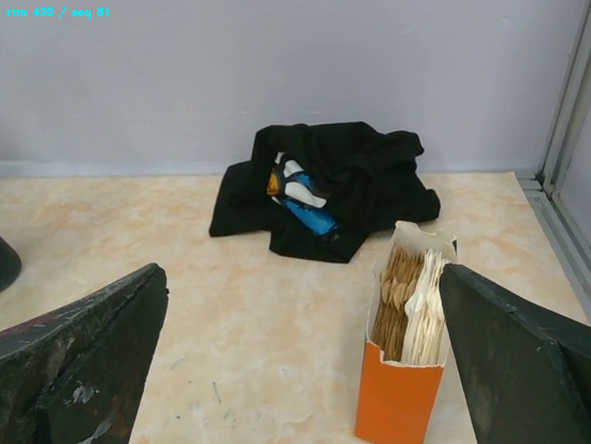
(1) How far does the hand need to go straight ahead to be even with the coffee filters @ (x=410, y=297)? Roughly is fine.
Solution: The coffee filters @ (x=410, y=297): 4 inches.
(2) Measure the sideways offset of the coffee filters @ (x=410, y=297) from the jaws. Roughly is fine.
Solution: Should be 3 inches to the right.
